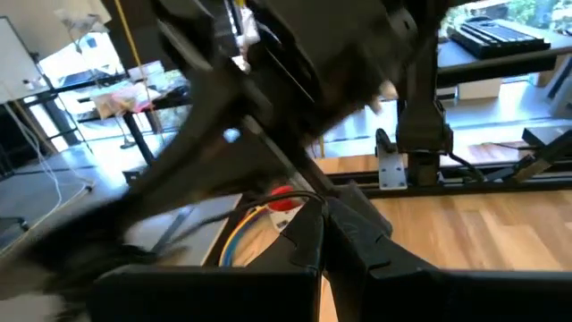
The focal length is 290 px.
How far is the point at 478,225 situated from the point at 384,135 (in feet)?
1.02

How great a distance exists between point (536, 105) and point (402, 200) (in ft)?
8.51

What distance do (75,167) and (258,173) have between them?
430.4 cm

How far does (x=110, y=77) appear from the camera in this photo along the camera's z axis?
135.02 inches

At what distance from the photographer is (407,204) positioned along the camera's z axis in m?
0.54

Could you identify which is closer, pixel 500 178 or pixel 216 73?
pixel 216 73

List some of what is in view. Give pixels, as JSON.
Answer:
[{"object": "cord", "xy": [298, 194]}]

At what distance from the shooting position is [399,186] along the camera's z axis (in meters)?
0.55

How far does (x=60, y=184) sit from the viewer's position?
317.3 centimetres

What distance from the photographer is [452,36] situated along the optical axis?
1.04 metres

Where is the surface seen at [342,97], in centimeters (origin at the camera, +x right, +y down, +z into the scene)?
(2.4, -2.9, 12.7)

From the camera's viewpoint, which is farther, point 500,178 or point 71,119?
point 71,119

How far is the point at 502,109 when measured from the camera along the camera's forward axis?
2.40 meters

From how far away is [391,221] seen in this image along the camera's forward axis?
0.51 m

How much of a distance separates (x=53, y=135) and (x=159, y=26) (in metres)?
4.86

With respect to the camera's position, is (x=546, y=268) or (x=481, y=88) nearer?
(x=546, y=268)

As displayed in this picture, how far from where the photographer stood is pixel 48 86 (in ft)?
11.71

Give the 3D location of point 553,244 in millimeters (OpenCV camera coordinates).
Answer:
(373, 114, 402)
